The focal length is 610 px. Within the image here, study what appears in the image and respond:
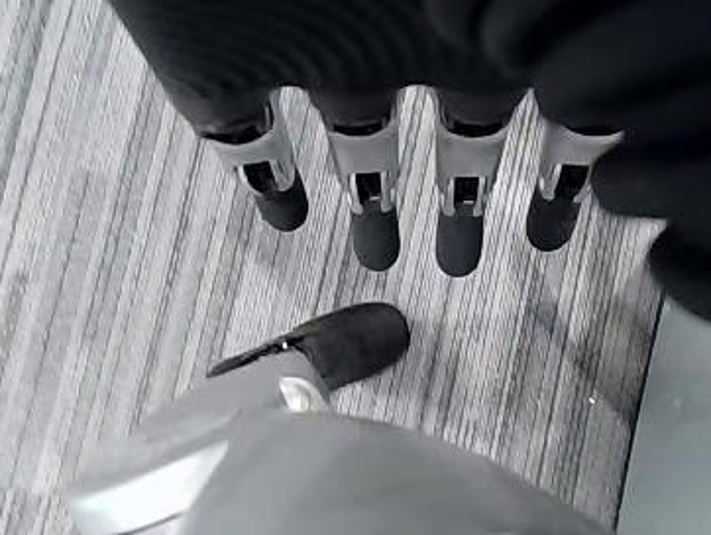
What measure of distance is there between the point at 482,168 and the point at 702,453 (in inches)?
18.48

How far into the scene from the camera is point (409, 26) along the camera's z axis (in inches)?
3.22

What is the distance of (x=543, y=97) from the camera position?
72 mm

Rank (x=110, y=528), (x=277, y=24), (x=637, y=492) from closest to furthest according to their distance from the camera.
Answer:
(x=277, y=24) < (x=110, y=528) < (x=637, y=492)

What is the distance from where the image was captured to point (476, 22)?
2.66 inches

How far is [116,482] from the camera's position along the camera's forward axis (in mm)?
239

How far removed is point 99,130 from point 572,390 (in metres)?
0.47

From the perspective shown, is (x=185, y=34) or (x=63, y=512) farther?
(x=63, y=512)

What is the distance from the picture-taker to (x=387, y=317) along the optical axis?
533 mm

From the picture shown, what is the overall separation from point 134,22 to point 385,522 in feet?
0.32

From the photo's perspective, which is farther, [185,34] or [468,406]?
[468,406]

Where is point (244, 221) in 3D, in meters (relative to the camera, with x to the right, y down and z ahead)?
(-0.097, -0.040, 0.574)

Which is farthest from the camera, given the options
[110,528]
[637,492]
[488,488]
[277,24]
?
[637,492]

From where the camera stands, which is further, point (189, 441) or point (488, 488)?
point (189, 441)

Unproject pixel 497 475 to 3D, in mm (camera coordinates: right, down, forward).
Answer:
(36, 52, 148)

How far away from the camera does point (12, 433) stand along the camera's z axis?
0.55 metres

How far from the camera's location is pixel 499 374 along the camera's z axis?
534 mm

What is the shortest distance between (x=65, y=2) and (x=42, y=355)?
0.983 ft

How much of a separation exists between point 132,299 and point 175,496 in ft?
1.20

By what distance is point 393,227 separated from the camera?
0.629 feet

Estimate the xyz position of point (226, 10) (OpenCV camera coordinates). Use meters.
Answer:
(-0.015, -0.031, 0.083)

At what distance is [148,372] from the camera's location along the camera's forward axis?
561 millimetres

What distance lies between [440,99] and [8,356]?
0.54 m
